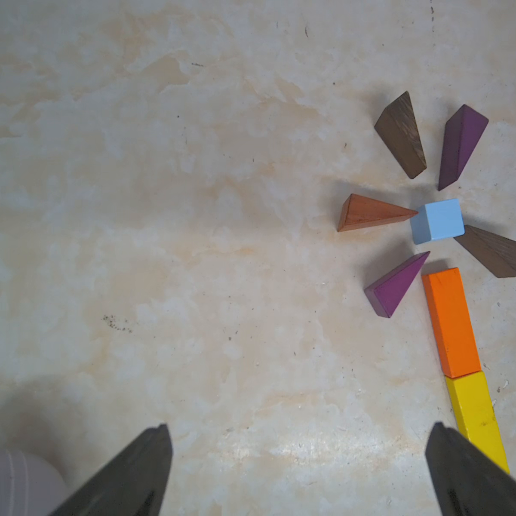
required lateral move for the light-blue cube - Right.
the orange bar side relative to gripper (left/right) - Right.
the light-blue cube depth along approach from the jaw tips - 7 in.
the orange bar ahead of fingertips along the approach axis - 6 in.
